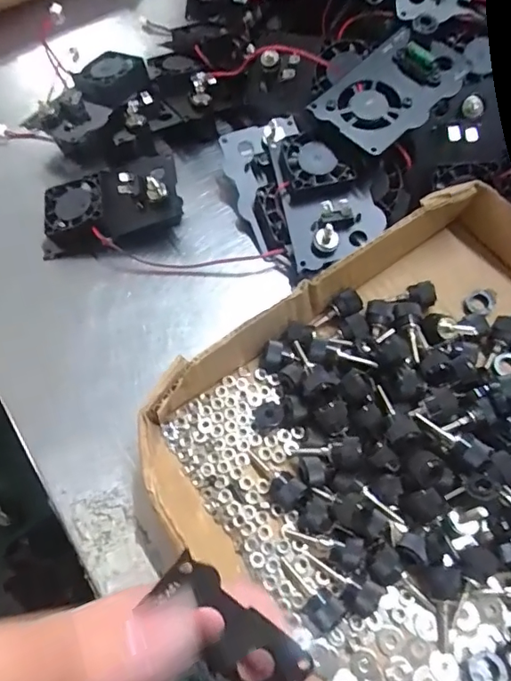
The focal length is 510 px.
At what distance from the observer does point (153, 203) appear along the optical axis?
311 millimetres

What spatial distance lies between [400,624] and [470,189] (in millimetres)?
222

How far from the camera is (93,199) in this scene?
311mm

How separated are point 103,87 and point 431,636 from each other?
365 mm

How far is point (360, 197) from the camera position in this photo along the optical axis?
30.9cm

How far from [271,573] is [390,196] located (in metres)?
0.22

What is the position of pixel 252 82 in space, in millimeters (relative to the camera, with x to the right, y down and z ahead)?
(-2, -175, 344)

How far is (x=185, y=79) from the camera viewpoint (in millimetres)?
359

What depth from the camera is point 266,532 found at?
0.24 metres

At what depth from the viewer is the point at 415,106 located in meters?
0.29

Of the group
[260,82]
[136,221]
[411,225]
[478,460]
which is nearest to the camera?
[478,460]

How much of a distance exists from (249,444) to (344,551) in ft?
0.22

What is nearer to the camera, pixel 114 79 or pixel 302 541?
pixel 302 541

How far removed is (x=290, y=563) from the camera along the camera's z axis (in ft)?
0.77

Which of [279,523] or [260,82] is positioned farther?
[260,82]

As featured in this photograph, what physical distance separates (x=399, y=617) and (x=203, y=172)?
0.29 meters

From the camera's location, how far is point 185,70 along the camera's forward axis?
14.19 inches

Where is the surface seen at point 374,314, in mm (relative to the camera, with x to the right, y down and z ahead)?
(65, -14, 280)

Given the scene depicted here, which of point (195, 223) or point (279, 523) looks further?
point (195, 223)

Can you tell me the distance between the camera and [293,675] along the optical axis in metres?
0.15

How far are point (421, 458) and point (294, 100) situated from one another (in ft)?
0.78

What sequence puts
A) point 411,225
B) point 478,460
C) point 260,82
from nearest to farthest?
point 478,460 < point 411,225 < point 260,82

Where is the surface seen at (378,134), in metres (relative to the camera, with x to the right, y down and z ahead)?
(0.070, -0.117, 0.290)
